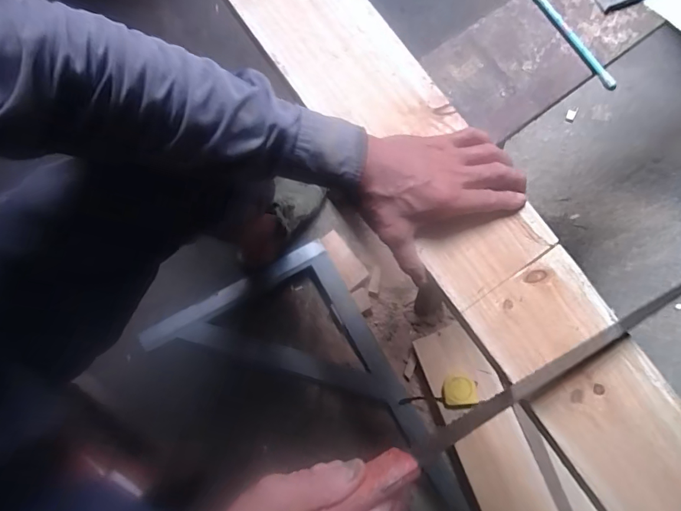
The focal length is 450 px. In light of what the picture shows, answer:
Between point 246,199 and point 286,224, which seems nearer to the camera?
point 246,199

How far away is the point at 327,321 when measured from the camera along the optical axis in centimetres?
88.6

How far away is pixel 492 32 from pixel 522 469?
28.58 inches

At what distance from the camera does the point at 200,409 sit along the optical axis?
798 millimetres

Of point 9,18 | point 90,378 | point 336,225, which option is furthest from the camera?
point 336,225

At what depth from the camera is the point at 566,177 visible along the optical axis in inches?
39.55

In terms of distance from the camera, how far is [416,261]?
42.6 centimetres

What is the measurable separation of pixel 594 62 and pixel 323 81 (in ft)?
1.034

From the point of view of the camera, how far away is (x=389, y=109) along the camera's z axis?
0.464 meters

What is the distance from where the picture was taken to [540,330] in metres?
0.416

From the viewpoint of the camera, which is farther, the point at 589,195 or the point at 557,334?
the point at 589,195

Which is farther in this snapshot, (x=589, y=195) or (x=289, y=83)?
(x=589, y=195)

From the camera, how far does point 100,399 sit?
0.745m

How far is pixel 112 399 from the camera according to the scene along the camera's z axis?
754 millimetres

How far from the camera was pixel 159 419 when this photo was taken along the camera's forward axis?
29.69 inches

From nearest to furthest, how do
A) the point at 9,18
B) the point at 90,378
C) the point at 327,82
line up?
1. the point at 9,18
2. the point at 327,82
3. the point at 90,378

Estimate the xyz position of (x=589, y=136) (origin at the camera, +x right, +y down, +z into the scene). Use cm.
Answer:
(57.1, -27.3, 102.1)

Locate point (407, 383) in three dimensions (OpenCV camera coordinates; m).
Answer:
(0.129, 0.245, 0.855)

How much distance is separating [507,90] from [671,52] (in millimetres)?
874

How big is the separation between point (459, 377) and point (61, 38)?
747 millimetres

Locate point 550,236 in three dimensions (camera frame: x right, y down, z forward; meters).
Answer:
(0.209, -0.018, 0.442)

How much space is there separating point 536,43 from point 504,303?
31.0 cm

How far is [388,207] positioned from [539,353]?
19.3 cm
